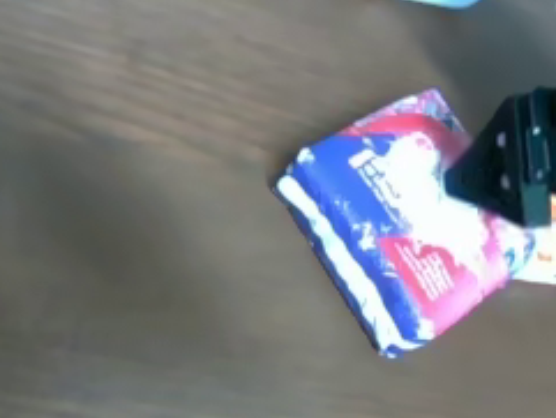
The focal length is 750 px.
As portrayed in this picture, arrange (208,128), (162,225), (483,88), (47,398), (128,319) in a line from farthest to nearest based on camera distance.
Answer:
(483,88) → (208,128) → (162,225) → (128,319) → (47,398)

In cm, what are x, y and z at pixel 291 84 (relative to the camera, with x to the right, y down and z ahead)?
(0.9, -8.4, 52.7)

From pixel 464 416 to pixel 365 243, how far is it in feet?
0.430

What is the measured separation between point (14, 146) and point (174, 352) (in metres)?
0.149

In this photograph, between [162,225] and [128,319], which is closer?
[128,319]

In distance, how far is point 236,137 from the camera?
49.1 centimetres

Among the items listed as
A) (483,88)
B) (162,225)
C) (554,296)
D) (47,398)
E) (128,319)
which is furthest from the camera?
(483,88)

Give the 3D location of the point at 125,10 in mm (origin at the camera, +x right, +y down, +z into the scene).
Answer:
(-100, -128, 502)

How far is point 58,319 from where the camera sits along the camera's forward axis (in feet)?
1.299

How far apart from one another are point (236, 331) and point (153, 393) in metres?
0.062

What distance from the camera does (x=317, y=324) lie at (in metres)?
0.454

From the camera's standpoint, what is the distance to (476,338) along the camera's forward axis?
49.3 cm

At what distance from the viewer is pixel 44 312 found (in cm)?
39.5

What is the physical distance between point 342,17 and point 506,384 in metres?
0.288

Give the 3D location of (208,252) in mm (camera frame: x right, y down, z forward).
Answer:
(-42, 27, 447)

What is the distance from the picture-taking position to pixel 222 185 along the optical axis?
1.544 feet

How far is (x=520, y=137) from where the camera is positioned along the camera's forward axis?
377mm

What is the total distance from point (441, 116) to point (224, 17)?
0.533 ft

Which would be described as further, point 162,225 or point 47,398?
point 162,225

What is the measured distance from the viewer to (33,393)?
0.375 meters

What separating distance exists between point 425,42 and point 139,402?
0.358 meters

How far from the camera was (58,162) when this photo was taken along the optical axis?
0.437m

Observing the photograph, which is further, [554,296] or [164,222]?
[554,296]
